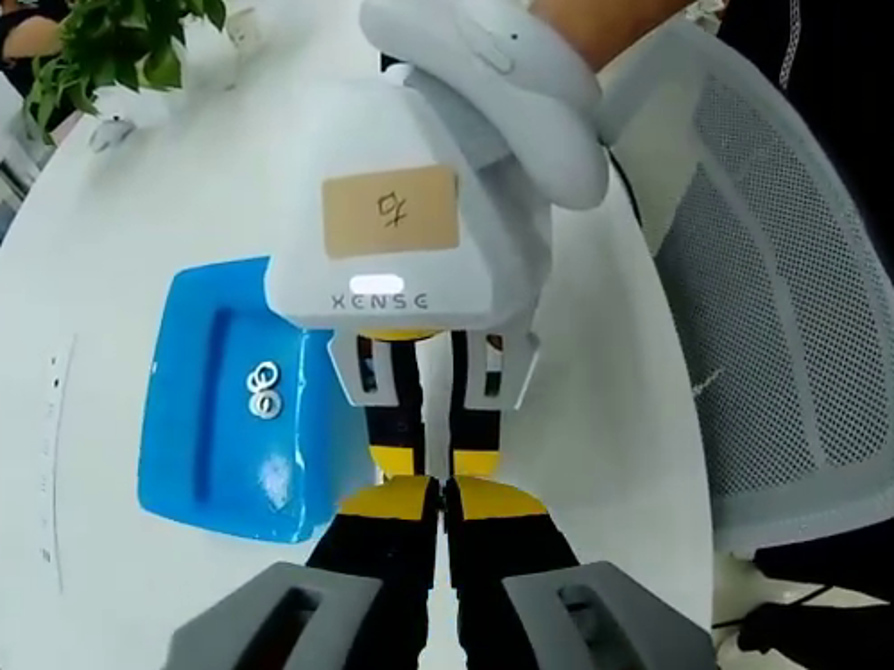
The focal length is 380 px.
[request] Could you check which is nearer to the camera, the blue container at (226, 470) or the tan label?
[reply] The tan label
